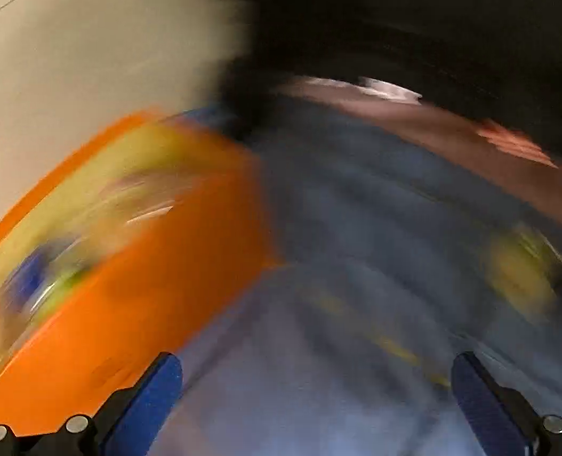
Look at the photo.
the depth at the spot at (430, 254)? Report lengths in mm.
258 millimeters
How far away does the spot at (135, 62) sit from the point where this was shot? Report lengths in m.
0.367 meters
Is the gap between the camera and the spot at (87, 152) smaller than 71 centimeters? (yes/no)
yes
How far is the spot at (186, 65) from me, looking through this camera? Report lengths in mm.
422 millimeters
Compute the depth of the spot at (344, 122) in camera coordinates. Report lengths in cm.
39.0 centimeters
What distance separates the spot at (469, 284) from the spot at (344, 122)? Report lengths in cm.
24.7 centimeters
